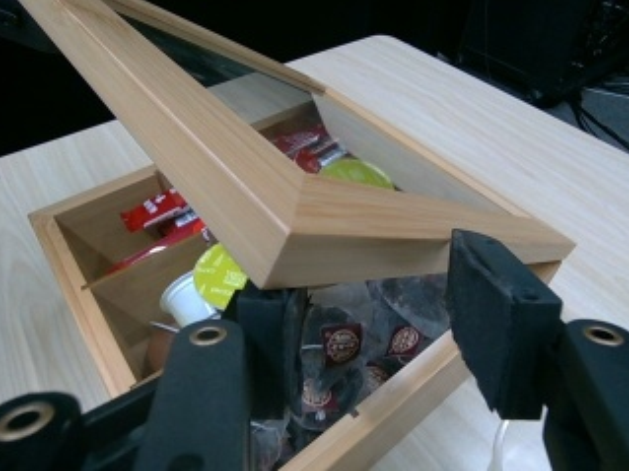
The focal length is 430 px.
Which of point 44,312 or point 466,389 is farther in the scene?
point 44,312

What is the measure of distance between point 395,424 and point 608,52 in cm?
206.5

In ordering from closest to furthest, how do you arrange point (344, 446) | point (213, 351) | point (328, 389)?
1. point (213, 351)
2. point (344, 446)
3. point (328, 389)

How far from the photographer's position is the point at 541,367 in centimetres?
7.0

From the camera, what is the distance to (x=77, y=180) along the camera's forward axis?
1.352ft

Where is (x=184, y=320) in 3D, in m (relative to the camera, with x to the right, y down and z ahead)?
(-0.074, 0.049, 0.251)

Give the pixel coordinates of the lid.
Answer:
(318, 219)

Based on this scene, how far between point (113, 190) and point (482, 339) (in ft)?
0.88

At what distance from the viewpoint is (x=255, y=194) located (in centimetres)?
7.9

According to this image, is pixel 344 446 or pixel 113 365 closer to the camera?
pixel 344 446

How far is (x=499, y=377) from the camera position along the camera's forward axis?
0.07 metres

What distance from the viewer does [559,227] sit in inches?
14.07

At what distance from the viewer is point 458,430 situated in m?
0.25

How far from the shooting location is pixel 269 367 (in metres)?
0.07

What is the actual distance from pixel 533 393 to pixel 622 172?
17.28 inches

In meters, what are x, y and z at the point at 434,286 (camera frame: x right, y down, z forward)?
(0.068, 0.029, 0.237)

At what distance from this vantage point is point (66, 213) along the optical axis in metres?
0.28

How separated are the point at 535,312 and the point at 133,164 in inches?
16.65
